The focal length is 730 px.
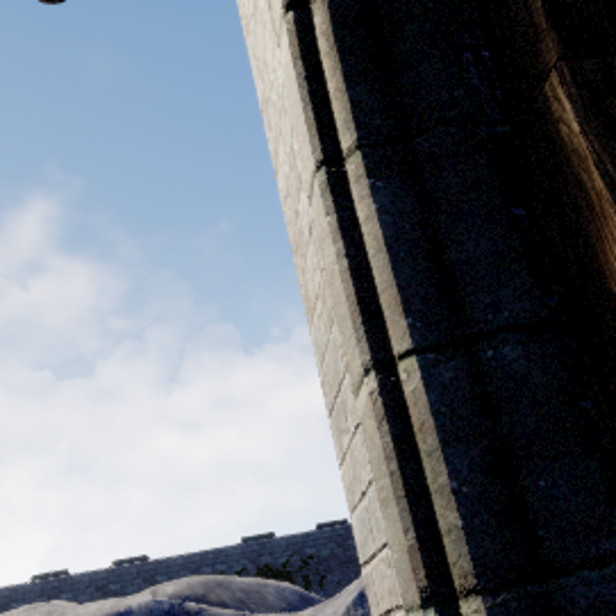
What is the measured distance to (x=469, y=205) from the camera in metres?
1.20

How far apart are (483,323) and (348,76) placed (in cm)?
52

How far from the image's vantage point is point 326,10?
4.54 feet

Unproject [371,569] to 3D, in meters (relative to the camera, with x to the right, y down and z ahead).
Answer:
(0.21, 0.86, 2.30)

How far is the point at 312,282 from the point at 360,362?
155 cm

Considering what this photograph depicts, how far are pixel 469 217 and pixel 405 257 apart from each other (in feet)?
0.40

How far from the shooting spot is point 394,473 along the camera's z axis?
1061mm

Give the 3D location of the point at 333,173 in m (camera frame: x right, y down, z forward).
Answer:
(0.05, -0.23, 1.31)

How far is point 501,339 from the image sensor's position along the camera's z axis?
109cm

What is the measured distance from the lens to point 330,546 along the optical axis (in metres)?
23.8

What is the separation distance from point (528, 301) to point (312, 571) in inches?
943

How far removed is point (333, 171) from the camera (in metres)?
1.31

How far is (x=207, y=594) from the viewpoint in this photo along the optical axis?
551 centimetres

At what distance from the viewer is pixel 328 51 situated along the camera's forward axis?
1374 mm

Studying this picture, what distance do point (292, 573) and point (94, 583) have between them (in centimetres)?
639

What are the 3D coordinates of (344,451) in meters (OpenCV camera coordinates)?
(0.13, 0.51, 2.51)

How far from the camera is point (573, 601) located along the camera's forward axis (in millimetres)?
917
